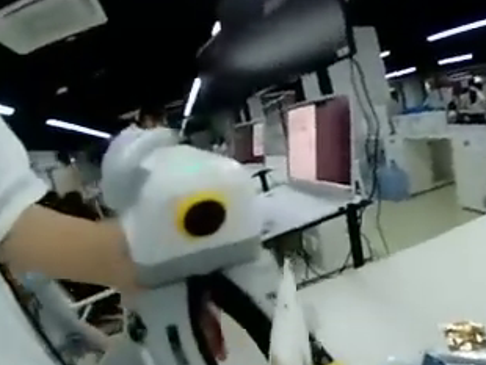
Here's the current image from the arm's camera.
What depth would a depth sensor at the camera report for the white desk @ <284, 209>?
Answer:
79.3 cm
